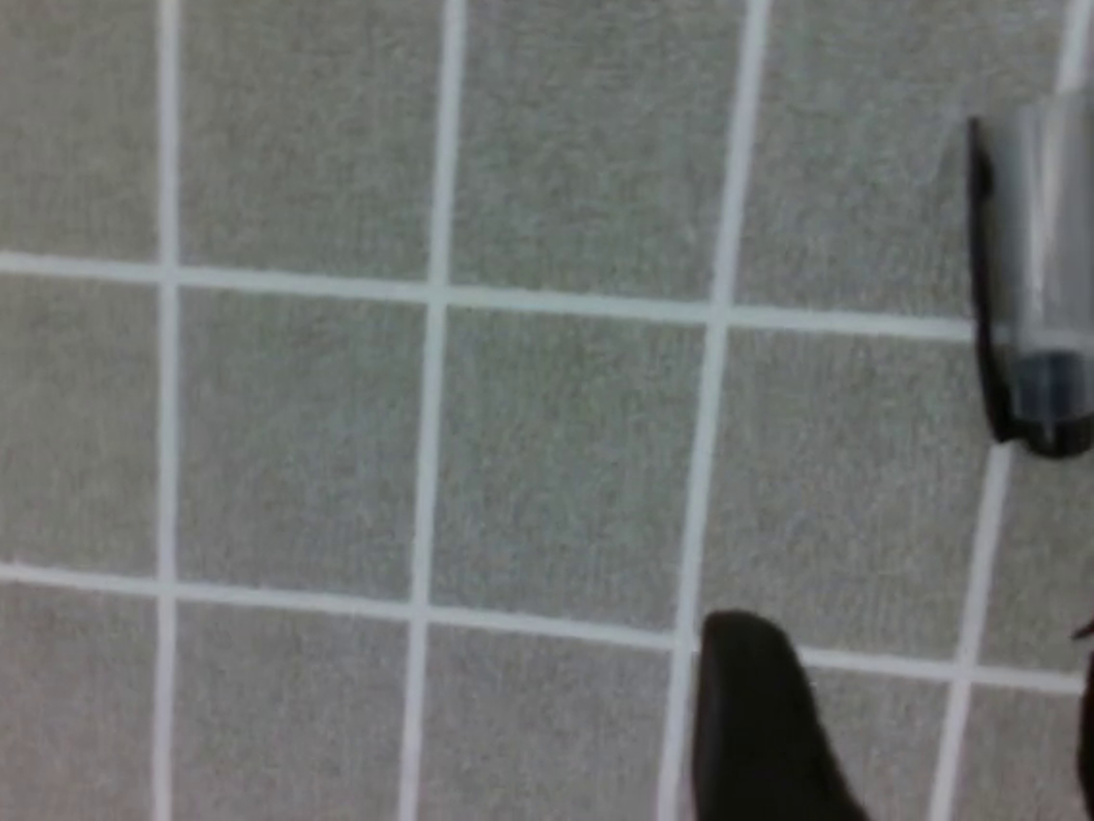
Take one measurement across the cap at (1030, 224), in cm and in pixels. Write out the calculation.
True size ≈ 4.5 cm
Opposite edges: (1030, 101), (1030, 450)
Size in the image = 450 - 101 = 349 px
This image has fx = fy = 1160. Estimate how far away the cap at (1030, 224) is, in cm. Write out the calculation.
Depth = focal length × true size / size in the image = 1160 × 4.5 / 349 = 15.0 cm
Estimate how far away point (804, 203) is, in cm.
15.4
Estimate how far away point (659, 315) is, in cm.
16.0
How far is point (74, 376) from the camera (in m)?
0.172
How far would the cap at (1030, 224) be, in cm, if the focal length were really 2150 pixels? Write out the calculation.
Depth = focal length × true size / size in the image = 2150 × 4.5 / 349 = 27.7 cm
